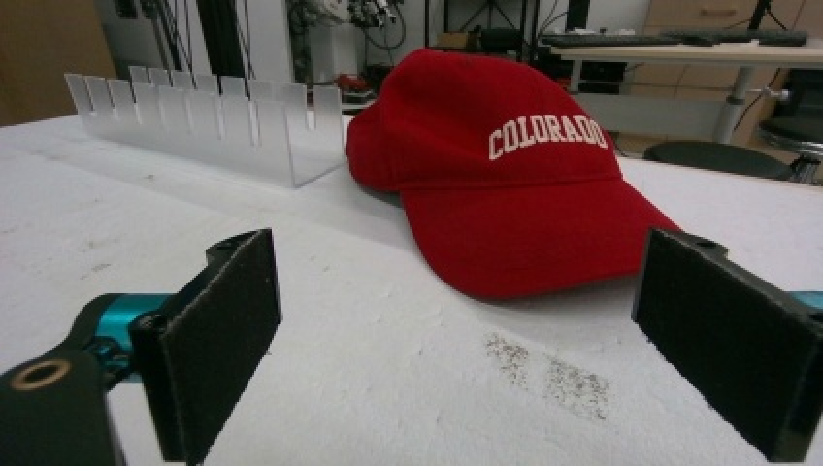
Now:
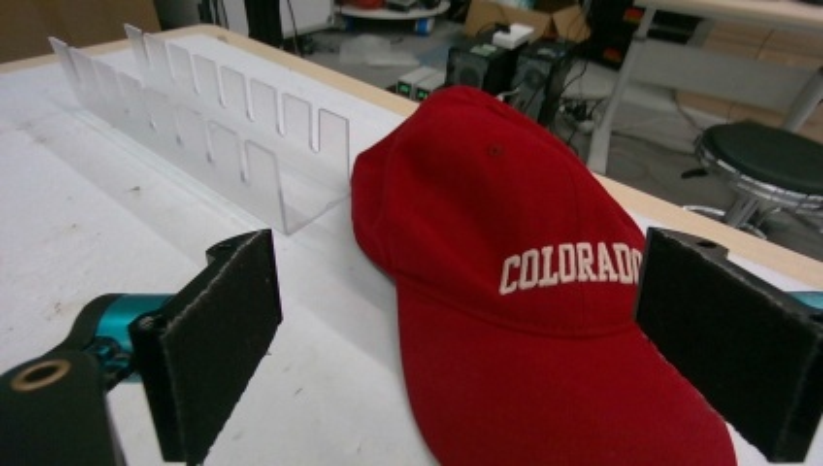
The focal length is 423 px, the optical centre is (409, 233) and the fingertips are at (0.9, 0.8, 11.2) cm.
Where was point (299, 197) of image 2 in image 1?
[302, 165]
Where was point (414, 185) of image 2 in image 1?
[404, 106]
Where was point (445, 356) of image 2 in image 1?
[453, 219]
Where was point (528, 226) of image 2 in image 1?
[503, 106]
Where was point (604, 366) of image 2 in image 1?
[587, 198]
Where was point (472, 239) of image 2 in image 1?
[459, 130]
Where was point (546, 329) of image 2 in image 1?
[533, 180]
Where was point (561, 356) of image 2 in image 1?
[551, 196]
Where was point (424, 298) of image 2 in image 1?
[425, 191]
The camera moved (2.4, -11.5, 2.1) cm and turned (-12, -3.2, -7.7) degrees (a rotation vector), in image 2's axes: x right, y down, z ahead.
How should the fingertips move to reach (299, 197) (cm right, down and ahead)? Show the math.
In image 1: (302, 165)
Lens distortion: small
Without the rotation = (302, 165) rotated by (12, 3.2, 7.7) degrees = (338, 58)
Parallax in y = 58 - 197 = -139 px
Pixels from centre = 58 - 233 = -175 px
Depth = (focal length × move down - pixels from centre × move ahead) / parallax = (423 × (-11.5) - (-175) × 2.1) / (-139) = (-4864.5 - (-367.5)) / (-139) = -4497 / (-139) = 32.4 cm
Right of the camera = (x - centre x) × depth / focal length = (299 - 409) × 32.4 / 423 = -8.4 cm
Down from the camera = (y - centre y) × depth / focal length = (197 - 233) × 32.4 / 423 = -2.8 cm
Offset = (right, down, depth) - fingertips = (-8.4, -2.8, 32.4) - (0.9, 0.8, 11.2) = (-9.3, -3.6, 21.2) cm
Between the fingers? no
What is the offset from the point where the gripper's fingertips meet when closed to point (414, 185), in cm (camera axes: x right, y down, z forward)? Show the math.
In image 1: (404, 106)
Lens distortion: small
Without the rotation = (404, 106) rotated by (12, 3.2, 7.7) degrees = (453, 3)
Parallax in y = 3 - 185 = -182 px
Pixels from centre = 3 - 233 = -230 px
Depth = (focal length × move down - pixels from centre × move ahead) / parallax = (423 × (-11.5) - (-230) × 2.1) / (-182) = (-4864.5 - (-483)) / (-182) = -4381.5 / (-182) = 24.1 cm
Right of the camera = (x - centre x) × depth / focal length = (414 - 409) × 24.1 / 423 = 0.3 cm
Down from the camera = (y - centre y) × depth / focal length = (185 - 233) × 24.1 / 423 = -2.7 cm
Offset = (right, down, depth) - fingertips = (0.3, -2.7, 24.1) - (0.9, 0.8, 11.2) = (-0.6, -3.5, 12.9) cm
Between the fingers? no
